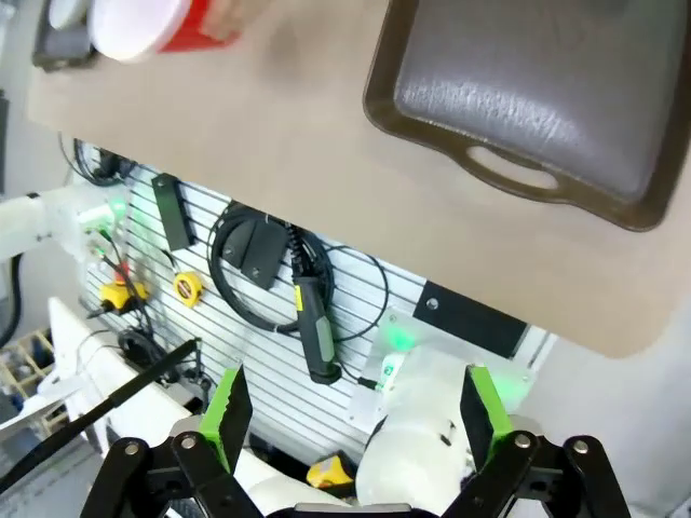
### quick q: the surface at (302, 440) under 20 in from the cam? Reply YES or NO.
NO.

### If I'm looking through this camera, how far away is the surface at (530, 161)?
311 mm, roughly.

